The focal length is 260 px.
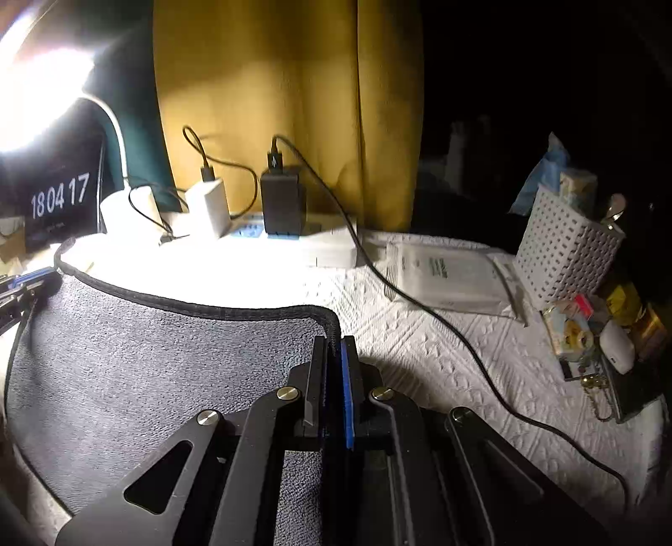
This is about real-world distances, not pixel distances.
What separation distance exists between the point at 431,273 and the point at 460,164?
140 millimetres

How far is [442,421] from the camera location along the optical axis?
6.5 cm

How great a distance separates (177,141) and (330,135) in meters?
0.209

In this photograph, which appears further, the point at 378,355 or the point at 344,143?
the point at 344,143

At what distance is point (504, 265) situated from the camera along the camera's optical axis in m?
0.267

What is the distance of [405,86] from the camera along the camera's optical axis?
194 millimetres

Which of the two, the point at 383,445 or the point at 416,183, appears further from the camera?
the point at 416,183

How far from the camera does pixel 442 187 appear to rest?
0.922ft

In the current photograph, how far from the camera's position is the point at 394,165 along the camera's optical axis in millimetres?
260

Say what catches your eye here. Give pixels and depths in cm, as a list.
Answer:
- towel [168, 361]: 13.4 cm
- white tablecloth [441, 345]: 19.2 cm

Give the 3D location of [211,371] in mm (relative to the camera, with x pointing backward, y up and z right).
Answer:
(-129, -56, -70)

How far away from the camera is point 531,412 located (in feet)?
0.435

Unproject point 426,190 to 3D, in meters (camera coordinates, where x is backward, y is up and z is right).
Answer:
(-0.288, 0.102, 0.113)

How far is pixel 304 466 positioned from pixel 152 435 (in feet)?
0.272

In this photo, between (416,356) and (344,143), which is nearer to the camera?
(416,356)

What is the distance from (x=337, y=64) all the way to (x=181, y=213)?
30.6cm

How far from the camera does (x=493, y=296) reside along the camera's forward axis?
0.670 ft

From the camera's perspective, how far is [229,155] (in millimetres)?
276
